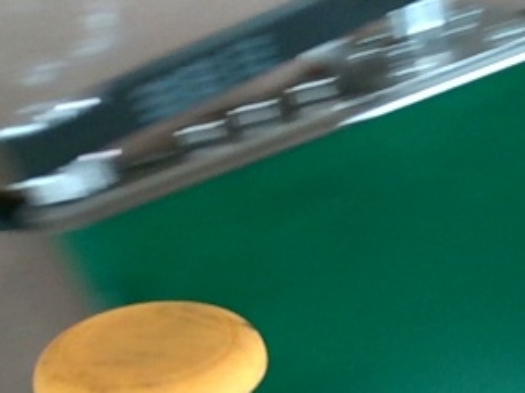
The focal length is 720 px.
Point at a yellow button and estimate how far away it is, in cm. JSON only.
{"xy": [144, 371], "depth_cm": 11.1}
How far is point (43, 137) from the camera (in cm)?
16.4
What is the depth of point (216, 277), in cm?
18.4
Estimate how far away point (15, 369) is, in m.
0.268
